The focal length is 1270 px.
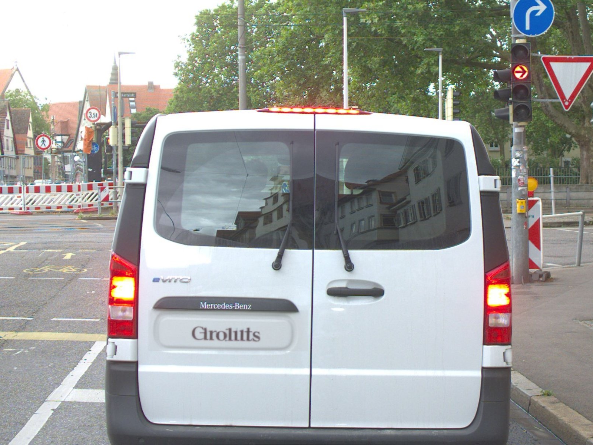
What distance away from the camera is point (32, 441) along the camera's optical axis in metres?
7.61

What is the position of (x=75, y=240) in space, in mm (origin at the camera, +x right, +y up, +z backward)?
(-4781, -389, -27477)

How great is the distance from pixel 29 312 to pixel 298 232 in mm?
9149

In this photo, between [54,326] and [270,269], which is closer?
[270,269]

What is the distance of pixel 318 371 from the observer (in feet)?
17.9

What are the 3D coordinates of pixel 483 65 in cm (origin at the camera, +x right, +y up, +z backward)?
(729, 609, -4946)

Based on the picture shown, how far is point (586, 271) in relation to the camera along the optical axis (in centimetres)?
2001

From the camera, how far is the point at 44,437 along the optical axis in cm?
768

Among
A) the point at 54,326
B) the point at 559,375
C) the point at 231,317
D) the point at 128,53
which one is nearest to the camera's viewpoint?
the point at 231,317

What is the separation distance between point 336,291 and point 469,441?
2.81 ft

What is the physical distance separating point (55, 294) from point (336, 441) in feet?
35.6

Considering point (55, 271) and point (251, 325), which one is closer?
point (251, 325)

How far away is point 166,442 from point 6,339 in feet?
22.4

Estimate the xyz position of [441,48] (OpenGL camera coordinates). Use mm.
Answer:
(4742, 5657, -41558)

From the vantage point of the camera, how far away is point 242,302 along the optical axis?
5.46 m

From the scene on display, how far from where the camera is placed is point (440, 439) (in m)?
5.47

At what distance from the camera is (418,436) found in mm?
5503

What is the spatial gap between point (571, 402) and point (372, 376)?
3563mm

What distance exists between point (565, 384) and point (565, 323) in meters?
4.14

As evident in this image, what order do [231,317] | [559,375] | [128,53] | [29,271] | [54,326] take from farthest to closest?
1. [128,53]
2. [29,271]
3. [54,326]
4. [559,375]
5. [231,317]

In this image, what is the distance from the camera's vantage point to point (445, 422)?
18.1 ft

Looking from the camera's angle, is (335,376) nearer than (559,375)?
Yes

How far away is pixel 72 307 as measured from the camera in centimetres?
1454
